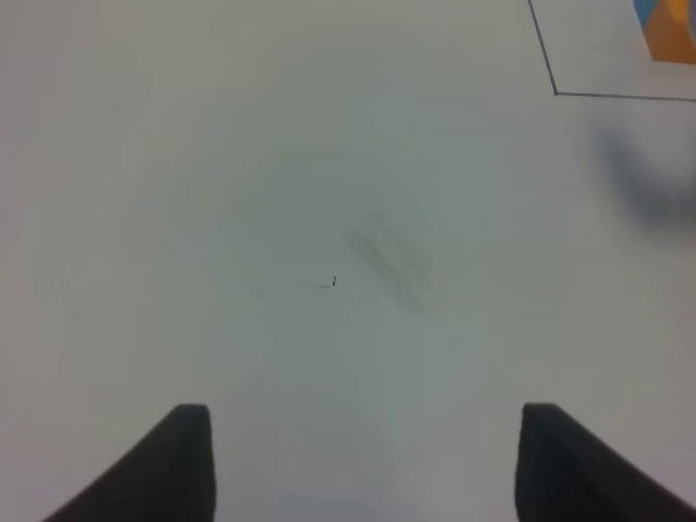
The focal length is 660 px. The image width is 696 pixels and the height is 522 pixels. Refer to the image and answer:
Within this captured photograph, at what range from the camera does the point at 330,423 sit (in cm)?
34.5

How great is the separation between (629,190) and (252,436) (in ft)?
0.996

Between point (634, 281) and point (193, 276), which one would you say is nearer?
point (193, 276)

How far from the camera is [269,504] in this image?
0.321 metres

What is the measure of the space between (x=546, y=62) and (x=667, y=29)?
0.102m

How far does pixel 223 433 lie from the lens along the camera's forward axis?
0.336 meters

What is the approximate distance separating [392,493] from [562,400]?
0.111 meters

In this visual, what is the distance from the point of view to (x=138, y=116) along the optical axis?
444 mm

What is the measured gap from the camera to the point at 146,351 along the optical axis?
355 millimetres

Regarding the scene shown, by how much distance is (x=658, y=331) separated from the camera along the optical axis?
15.71 inches

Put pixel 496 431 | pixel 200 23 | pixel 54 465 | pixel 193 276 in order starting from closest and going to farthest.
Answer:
1. pixel 54 465
2. pixel 496 431
3. pixel 193 276
4. pixel 200 23

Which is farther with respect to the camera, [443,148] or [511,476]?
[443,148]

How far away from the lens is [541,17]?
1.821 ft

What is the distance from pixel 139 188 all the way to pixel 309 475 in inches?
8.10

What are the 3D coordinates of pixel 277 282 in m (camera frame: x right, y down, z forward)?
(-0.045, 0.010, 0.387)

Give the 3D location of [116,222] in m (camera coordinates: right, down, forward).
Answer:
(-0.142, -0.026, 0.397)

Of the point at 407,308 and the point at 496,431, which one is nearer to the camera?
the point at 496,431

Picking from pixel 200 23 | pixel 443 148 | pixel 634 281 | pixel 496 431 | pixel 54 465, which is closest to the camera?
pixel 54 465

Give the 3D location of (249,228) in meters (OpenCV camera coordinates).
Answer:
(-0.064, -0.022, 0.406)

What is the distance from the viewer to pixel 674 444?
1.185 feet

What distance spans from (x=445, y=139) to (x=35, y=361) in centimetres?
29.4

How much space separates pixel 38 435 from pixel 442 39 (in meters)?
0.396

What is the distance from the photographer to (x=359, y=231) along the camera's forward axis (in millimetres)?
414
